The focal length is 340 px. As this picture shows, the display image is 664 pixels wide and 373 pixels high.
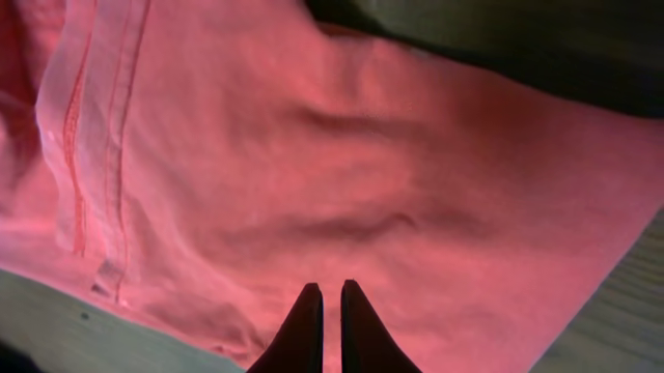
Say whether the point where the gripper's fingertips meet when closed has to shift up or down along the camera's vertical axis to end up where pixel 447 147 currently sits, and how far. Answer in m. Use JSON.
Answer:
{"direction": "up", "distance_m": 0.052}

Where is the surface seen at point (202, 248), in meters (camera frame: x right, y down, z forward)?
(-0.073, 0.036, 0.194)

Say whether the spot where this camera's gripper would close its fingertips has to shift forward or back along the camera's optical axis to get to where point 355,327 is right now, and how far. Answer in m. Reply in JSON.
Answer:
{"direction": "back", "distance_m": 0.028}

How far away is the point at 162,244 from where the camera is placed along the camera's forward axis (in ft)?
0.664

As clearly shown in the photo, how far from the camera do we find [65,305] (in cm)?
24.8

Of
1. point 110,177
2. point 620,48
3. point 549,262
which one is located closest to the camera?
point 620,48

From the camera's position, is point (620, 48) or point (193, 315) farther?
point (193, 315)

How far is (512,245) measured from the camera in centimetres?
15.7

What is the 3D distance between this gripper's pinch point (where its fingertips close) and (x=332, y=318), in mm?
106

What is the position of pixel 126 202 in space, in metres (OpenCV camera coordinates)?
(-0.120, 0.010, 0.198)

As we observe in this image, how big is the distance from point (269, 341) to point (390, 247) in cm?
10.1

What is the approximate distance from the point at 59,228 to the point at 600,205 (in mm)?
306

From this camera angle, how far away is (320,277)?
7.30 inches

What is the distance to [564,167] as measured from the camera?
0.473 feet

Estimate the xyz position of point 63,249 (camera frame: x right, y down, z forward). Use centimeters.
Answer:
(-18.0, 4.4, 22.7)

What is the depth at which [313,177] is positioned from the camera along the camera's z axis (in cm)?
17.1

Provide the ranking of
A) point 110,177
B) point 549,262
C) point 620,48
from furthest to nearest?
1. point 110,177
2. point 549,262
3. point 620,48

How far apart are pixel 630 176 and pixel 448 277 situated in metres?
0.087

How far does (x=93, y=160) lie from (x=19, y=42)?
3.16 inches

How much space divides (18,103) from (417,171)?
9.30 inches

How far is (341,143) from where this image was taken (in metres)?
0.162

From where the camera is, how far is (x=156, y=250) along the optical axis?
8.08 inches

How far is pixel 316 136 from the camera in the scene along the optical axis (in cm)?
16.3

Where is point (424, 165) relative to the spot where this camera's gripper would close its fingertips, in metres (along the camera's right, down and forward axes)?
(0.045, -0.044, 0.062)

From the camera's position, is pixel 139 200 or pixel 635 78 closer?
pixel 635 78

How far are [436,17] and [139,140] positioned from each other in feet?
0.533

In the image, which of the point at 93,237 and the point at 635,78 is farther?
the point at 93,237
